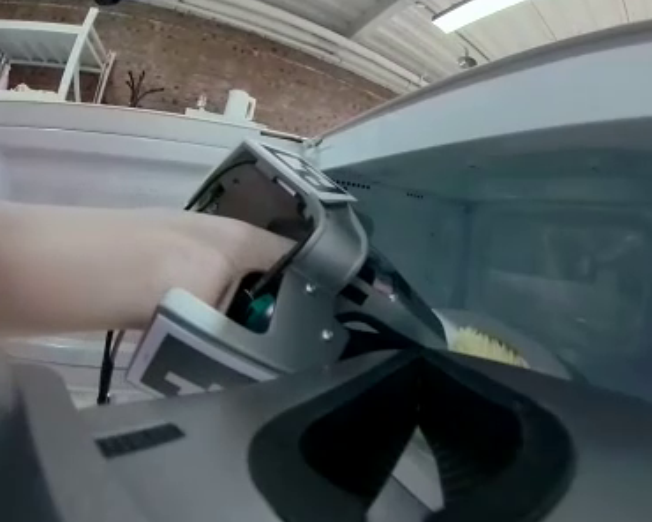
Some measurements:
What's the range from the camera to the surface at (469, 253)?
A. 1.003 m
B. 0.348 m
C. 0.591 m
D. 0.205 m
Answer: B. 0.348 m
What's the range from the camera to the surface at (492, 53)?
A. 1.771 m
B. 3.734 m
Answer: A. 1.771 m
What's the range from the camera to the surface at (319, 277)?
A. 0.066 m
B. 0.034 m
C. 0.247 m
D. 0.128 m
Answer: D. 0.128 m
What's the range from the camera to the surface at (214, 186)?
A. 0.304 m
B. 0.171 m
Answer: B. 0.171 m
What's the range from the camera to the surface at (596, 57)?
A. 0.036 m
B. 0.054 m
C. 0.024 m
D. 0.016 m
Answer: A. 0.036 m
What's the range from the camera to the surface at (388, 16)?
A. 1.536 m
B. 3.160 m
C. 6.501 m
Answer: A. 1.536 m
